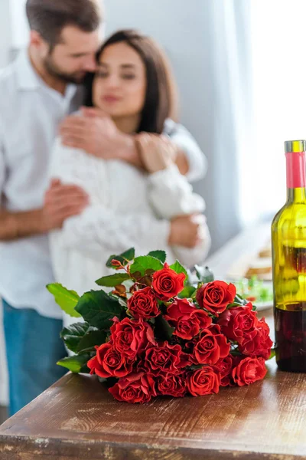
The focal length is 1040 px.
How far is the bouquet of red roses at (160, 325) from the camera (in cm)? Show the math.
Opposite edges: (62, 329), (269, 328)
Real size ~ 25.6 cm
Apparent size = sqrt((269 - 62)**2 + (329 - 328)**2) = 207 px
Distance from the camera = focal length * real size / apparent size = 1040 * 25.6 / 207 = 128.6 cm
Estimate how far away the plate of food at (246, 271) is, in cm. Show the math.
Opposite edges: (227, 274), (271, 273)
Real size ~ 10.5 cm
Apparent size = sqrt((271 - 227)**2 + (274 - 273)**2) = 44 px
Distance from the camera = focal length * real size / apparent size = 1040 * 10.5 / 44 = 248.2 cm
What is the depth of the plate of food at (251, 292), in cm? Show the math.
Opposite edges: (229, 281), (272, 281)
Real size ~ 7.6 cm
Apparent size = 272 - 229 = 43 px
Distance from the camera = focal length * real size / apparent size = 1040 * 7.6 / 43 = 183.8 cm
